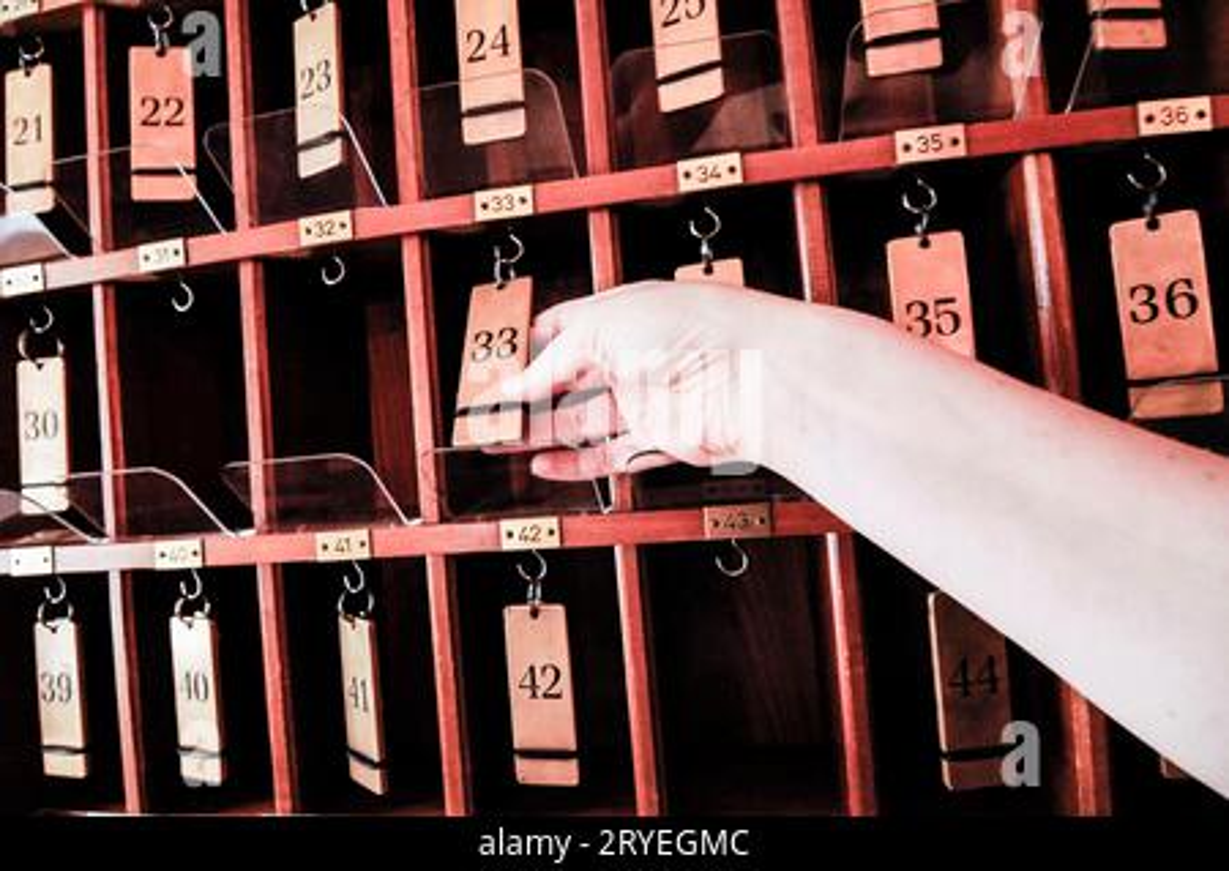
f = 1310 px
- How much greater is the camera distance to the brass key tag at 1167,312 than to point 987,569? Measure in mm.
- 121 mm
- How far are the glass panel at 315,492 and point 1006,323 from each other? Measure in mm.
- 363 mm
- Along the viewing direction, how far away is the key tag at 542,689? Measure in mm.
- 643 mm
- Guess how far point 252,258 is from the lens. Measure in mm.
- 677 mm
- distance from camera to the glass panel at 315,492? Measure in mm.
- 653 mm
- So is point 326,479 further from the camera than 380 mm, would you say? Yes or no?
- Yes
